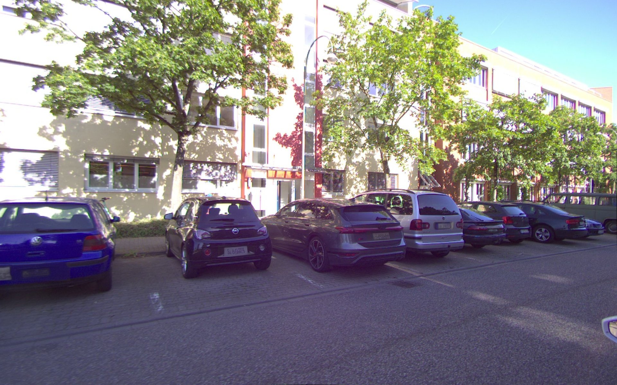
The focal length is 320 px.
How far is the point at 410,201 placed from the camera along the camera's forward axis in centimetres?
755

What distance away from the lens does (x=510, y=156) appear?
20628 millimetres

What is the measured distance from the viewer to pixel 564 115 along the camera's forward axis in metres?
26.1

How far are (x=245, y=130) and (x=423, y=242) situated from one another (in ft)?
40.3

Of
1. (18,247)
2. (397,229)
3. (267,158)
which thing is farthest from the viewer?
(267,158)

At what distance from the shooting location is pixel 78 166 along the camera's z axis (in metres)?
13.7

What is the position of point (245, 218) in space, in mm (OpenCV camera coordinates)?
(-1266, 446, 6168)

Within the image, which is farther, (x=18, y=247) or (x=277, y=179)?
(x=277, y=179)

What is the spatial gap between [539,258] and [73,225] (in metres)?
10.3

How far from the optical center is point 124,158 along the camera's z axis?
14.8 m

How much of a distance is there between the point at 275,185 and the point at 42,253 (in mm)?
14111

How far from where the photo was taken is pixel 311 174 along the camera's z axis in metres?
19.4

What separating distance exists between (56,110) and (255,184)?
444 inches

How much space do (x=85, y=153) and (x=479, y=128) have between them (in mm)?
21872

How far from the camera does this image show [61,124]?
44.0 ft

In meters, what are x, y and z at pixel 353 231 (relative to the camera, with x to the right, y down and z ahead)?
(0.82, 0.68, 6.08)

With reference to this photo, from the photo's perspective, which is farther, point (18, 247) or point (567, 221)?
point (567, 221)

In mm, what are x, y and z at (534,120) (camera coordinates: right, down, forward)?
(13135, -4187, 18603)

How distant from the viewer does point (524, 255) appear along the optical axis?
28.9 feet

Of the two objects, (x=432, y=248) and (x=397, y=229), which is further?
(x=432, y=248)

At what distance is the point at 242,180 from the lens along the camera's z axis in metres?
17.0

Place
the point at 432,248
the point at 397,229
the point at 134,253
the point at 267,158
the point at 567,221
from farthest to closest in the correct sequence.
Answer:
the point at 267,158 > the point at 567,221 > the point at 134,253 > the point at 432,248 > the point at 397,229

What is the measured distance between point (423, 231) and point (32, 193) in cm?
1514
